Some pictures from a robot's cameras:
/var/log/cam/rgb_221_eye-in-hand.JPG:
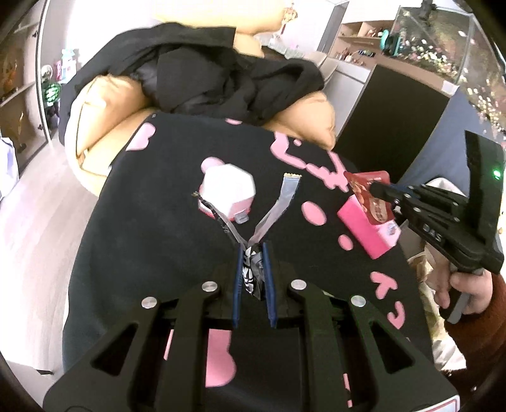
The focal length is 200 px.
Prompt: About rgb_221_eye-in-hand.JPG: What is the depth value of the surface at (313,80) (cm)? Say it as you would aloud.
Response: forty-three centimetres

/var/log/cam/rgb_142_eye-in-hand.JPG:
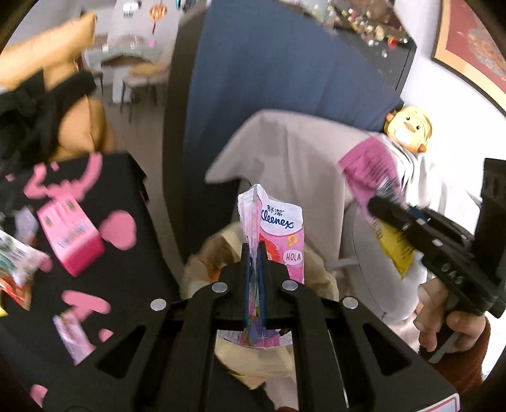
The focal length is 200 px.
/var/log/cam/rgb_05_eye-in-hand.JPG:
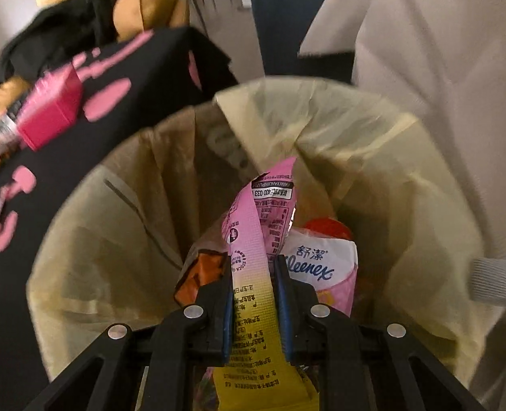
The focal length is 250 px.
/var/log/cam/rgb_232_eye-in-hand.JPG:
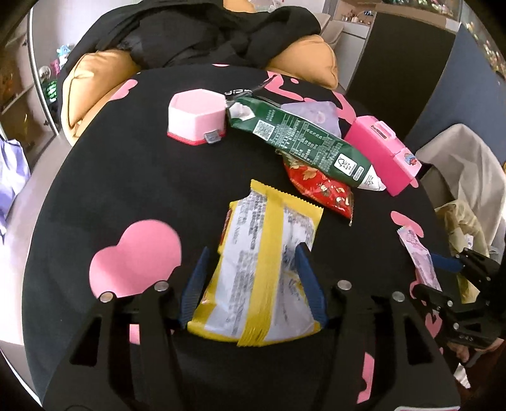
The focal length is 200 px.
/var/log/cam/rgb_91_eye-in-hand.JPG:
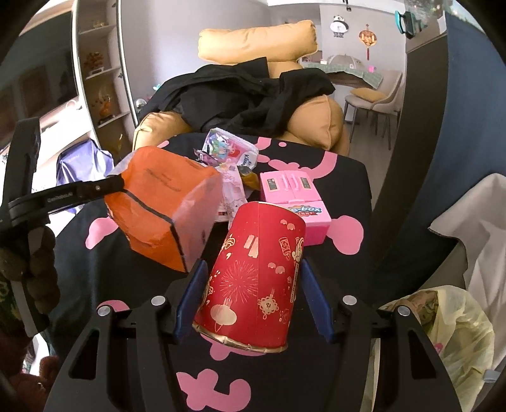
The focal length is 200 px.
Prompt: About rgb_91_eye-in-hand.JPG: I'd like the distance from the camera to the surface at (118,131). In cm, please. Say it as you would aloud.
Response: one hundred forty-one centimetres

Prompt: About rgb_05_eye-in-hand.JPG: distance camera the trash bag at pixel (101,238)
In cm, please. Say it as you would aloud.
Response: thirteen centimetres

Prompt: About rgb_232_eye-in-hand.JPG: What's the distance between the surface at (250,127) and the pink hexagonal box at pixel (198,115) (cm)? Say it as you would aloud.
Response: five centimetres

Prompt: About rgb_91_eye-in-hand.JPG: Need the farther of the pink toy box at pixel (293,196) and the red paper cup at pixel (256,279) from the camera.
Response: the pink toy box

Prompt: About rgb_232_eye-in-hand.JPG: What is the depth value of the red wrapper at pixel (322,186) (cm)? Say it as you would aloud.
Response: fifteen centimetres

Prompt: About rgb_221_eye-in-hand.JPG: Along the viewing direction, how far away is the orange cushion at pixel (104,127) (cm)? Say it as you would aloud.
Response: thirty centimetres

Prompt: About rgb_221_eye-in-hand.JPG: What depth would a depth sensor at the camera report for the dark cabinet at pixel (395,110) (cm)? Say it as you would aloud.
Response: forty-seven centimetres

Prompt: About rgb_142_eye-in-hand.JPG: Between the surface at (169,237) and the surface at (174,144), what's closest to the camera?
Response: the surface at (174,144)

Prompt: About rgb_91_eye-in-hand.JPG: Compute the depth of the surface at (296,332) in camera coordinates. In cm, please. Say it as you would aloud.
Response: sixteen centimetres

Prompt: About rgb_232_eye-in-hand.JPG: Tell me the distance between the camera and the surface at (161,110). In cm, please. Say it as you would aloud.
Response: twenty-one centimetres

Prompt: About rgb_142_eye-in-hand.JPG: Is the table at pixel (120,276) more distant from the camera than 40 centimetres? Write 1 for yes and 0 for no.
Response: 0

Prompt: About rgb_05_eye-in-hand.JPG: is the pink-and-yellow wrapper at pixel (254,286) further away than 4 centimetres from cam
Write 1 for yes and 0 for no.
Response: 1

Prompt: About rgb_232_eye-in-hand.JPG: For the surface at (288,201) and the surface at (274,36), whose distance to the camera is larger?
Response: the surface at (274,36)

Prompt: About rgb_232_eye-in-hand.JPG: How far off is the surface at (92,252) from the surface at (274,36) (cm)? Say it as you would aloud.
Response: fifty-three centimetres

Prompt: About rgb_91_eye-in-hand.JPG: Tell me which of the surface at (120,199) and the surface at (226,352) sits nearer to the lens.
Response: the surface at (226,352)

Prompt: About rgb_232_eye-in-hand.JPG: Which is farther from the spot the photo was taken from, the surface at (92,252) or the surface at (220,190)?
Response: the surface at (220,190)

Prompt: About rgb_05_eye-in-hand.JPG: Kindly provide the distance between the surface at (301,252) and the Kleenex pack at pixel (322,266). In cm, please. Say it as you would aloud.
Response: one centimetre

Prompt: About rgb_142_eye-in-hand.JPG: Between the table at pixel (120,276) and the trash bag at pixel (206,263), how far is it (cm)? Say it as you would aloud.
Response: twelve centimetres

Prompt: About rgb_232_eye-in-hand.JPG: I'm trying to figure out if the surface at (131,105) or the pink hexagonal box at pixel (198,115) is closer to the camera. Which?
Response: the pink hexagonal box at pixel (198,115)

